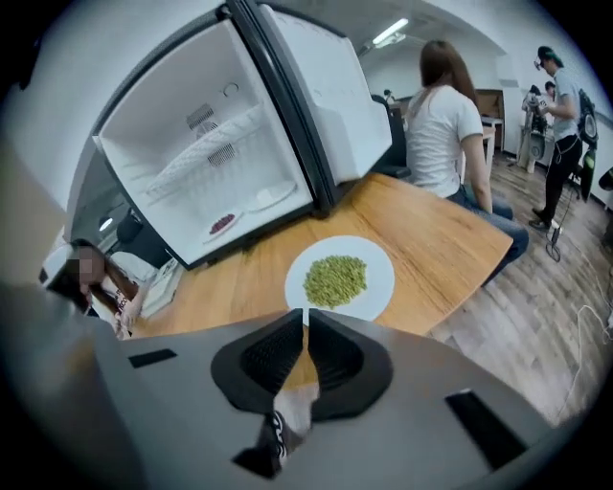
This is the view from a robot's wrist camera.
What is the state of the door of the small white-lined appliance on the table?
Wide open
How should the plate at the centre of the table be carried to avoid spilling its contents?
Keep it level and move slowly
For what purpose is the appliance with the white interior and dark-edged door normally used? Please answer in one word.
Cooling
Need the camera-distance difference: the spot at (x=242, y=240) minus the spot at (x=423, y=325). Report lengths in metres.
0.223 m.
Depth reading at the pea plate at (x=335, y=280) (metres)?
0.187 m.
